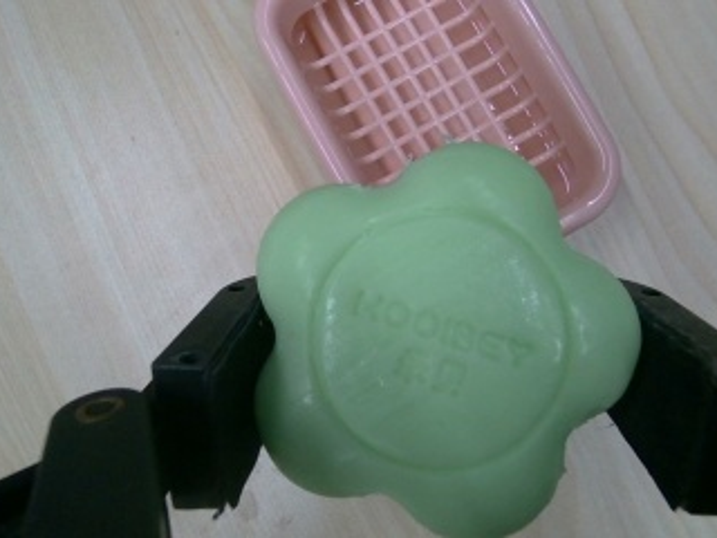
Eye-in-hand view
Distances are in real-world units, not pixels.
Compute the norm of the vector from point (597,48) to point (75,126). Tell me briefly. 207 mm
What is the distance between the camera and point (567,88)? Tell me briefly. I'd say 151 mm.
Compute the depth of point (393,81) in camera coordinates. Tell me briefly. About 170 mm from the camera.
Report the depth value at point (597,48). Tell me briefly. I'd say 183 mm.
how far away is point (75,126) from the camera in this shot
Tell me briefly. Maybe 197 mm.
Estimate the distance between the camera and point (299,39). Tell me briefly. The camera is 164 mm from point (299,39).
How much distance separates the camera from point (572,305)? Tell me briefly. Roughly 70 mm.
